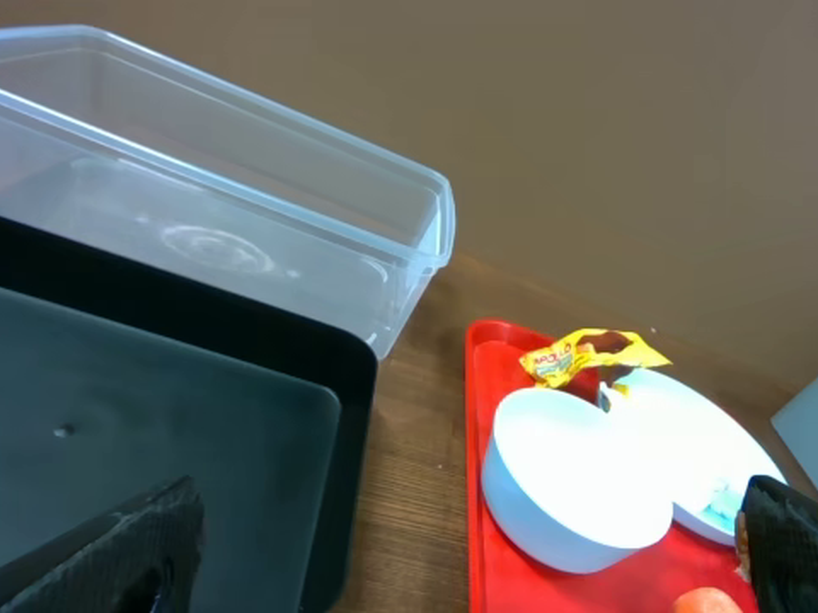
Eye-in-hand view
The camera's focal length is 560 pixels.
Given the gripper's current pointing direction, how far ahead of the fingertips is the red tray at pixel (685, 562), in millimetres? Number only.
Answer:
180
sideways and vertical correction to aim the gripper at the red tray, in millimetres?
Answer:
138 right, then 237 down
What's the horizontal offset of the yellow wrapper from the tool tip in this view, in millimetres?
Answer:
90 right
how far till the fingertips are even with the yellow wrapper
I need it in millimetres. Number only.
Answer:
308
